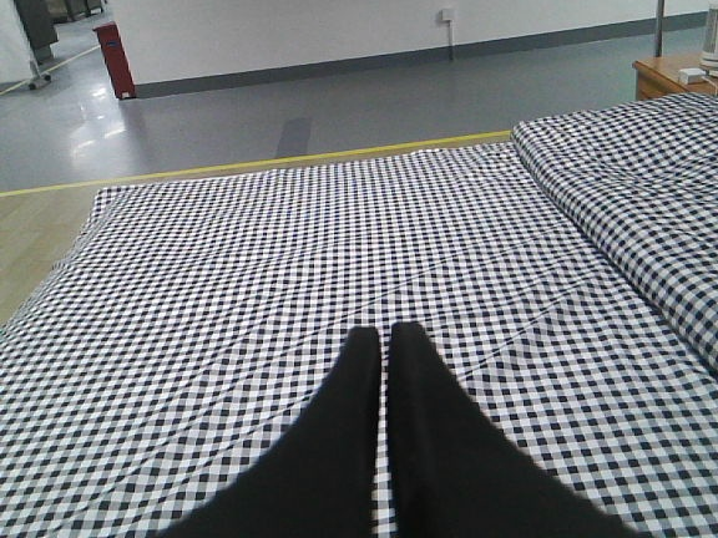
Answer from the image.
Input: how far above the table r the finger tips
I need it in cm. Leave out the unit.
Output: 44.6
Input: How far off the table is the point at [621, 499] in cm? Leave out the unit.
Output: 0.0
